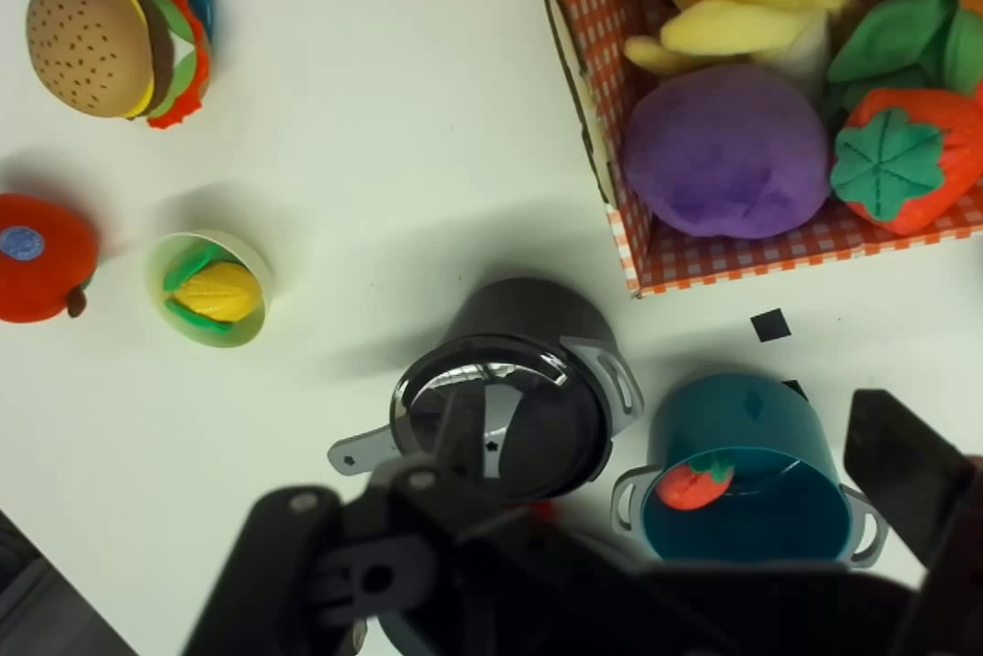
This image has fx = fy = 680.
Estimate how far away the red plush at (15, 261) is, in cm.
41.4
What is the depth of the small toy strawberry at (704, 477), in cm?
41.1
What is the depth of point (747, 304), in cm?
40.0
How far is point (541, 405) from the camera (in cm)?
34.9
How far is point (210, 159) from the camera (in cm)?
41.0
